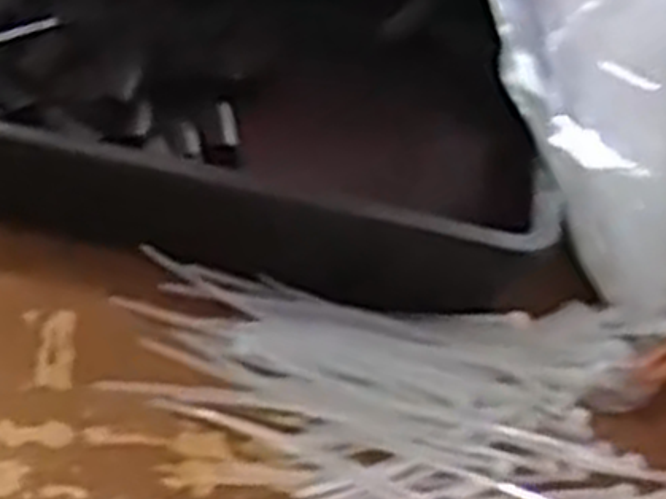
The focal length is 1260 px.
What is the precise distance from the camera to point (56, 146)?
52.3 centimetres

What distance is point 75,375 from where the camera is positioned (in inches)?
19.47

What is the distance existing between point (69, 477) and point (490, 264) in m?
0.185

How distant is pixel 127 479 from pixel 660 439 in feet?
0.699

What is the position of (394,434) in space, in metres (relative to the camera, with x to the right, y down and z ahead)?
(0.022, 0.070, 0.496)

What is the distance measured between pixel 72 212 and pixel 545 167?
0.200 meters

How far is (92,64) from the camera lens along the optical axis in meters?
0.598

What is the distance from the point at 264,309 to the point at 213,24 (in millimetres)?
194

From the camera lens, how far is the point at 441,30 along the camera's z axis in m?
0.684

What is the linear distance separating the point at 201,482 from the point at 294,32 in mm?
282

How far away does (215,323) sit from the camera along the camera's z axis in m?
0.519

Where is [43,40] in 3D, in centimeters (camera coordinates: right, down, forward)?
(-14.0, -10.2, 59.7)

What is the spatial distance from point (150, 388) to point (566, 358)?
16.7 centimetres

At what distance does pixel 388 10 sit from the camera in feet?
2.239

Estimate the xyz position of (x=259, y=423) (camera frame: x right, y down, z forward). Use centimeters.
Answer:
(-2.9, 6.7, 49.3)

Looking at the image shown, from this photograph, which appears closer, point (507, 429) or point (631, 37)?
point (507, 429)

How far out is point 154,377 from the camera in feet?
1.642

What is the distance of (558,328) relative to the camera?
1.759ft

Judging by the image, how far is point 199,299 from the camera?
0.526 m
